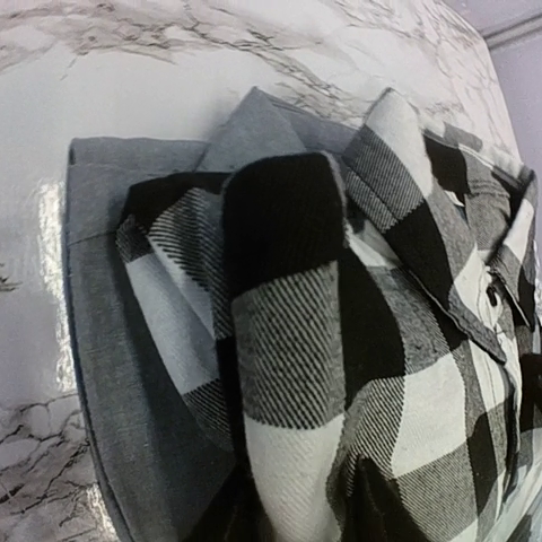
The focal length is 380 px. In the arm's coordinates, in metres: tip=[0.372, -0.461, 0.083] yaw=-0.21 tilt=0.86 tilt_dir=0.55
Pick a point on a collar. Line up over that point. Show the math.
Collar: pixel (392, 185)
Going straight down, the gripper lands at: (306, 476)
Offset right in the picture ≈ 0.037 m
Offset up in the picture ≈ 0.087 m
Picture right, in the arm's axes = (cos(yaw), sin(yaw)) = (cos(-0.21), sin(-0.21)) = (0.978, -0.208)
Picture up, in the arm's axes = (-sin(yaw), cos(yaw)) = (0.208, 0.978)
Move = offset right × picture right + offset up × picture up = 0.037 × (0.978, -0.208) + 0.087 × (0.208, 0.978) = (0.054, 0.077) m
New position = tip + move = (0.372, -0.461) + (0.054, 0.077) = (0.426, -0.384) m
Distance to move = √(0.054² + 0.077²) = 0.094 m
Lined up to begin with (within 0.02 m)? 0.094 ≥ 0.02, so no
